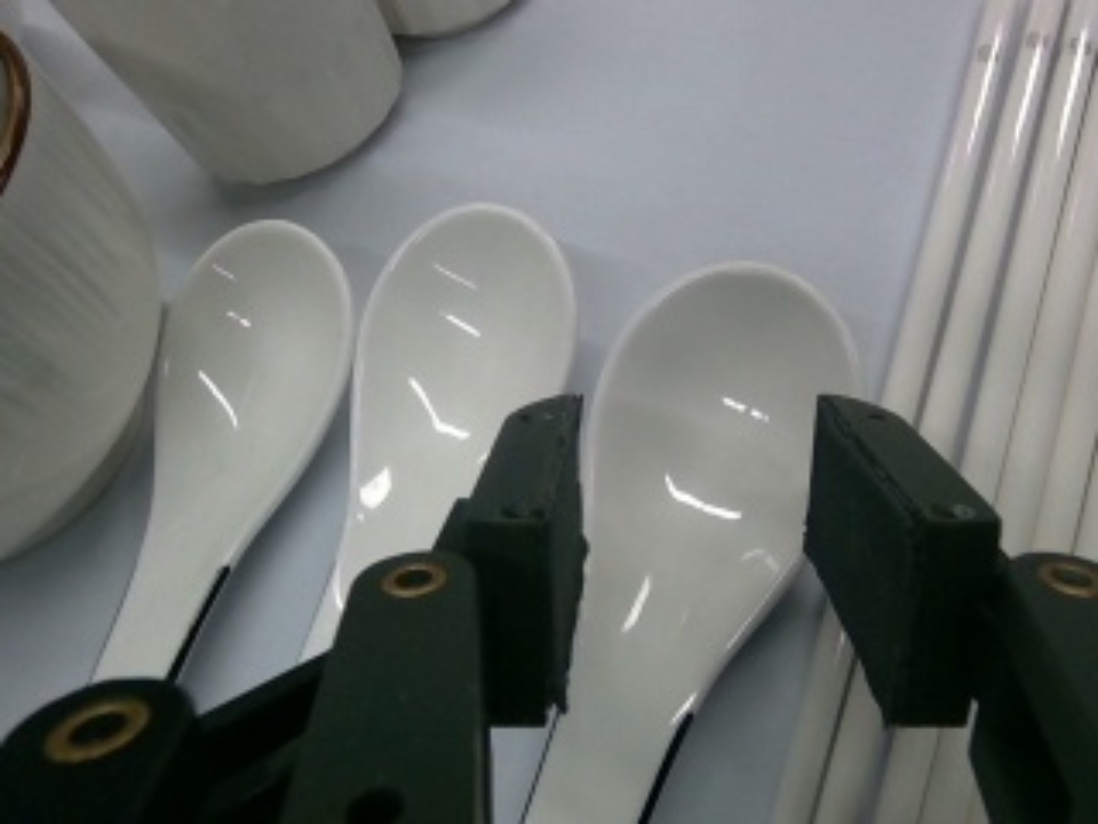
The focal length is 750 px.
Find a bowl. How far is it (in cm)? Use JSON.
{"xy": [36, 290], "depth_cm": 10.8}
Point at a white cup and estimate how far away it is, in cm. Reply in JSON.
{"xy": [262, 77], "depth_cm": 16.4}
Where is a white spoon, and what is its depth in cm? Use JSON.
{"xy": [468, 327], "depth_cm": 14.1}
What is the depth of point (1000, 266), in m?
0.142
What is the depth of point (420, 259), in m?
0.143
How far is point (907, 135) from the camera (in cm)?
16.7
